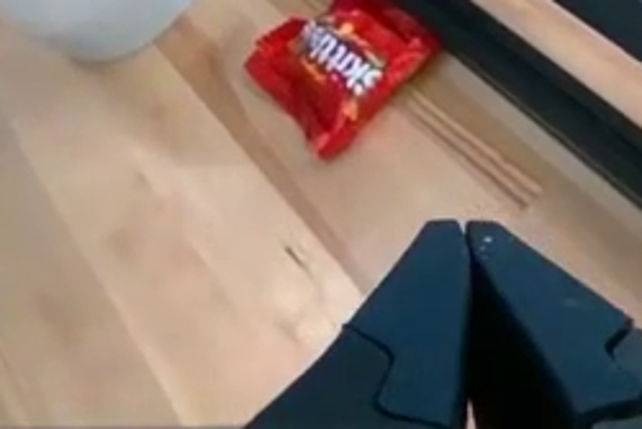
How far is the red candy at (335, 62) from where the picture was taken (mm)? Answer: About 363 mm from the camera.
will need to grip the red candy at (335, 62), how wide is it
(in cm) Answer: Something like 6.6 cm.
